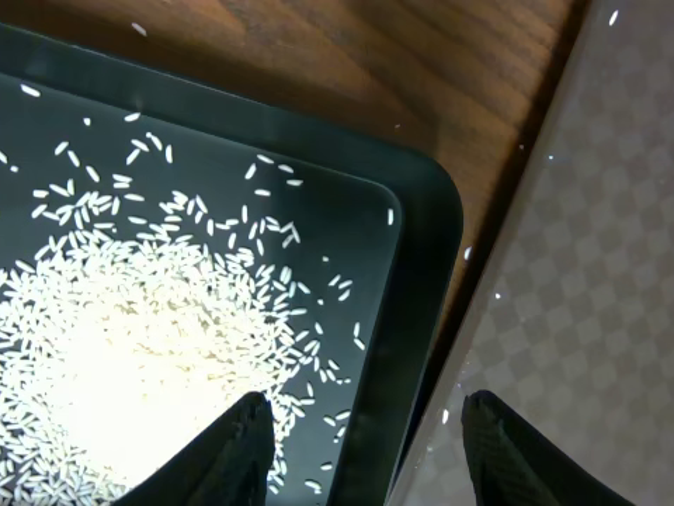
camera range to point x=27, y=141 (cm)	17
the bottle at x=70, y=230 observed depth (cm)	Not in view.
the black tray at x=417, y=353 distance from viewpoint (cm)	18
